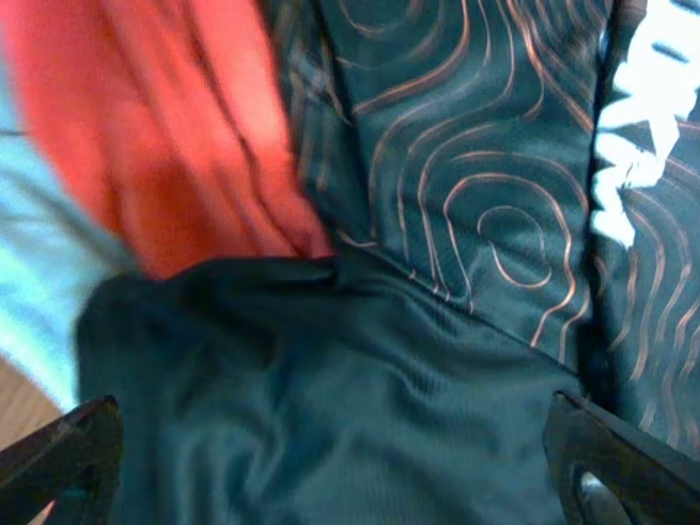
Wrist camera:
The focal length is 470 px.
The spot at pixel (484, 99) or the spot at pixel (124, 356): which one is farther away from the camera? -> the spot at pixel (484, 99)
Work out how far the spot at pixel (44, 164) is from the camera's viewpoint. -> 18.4 cm
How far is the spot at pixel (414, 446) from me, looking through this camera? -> 16.9 cm
